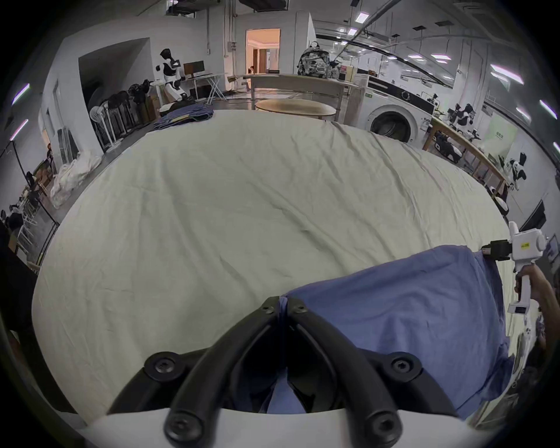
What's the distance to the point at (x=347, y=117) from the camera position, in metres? 1.098 m
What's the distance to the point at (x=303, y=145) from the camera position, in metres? 0.416 m
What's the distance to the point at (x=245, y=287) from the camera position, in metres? 0.187 m
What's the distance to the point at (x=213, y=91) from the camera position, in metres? 2.955 m
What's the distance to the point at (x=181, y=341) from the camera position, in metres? 0.139 m
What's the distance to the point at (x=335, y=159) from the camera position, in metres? 0.379 m
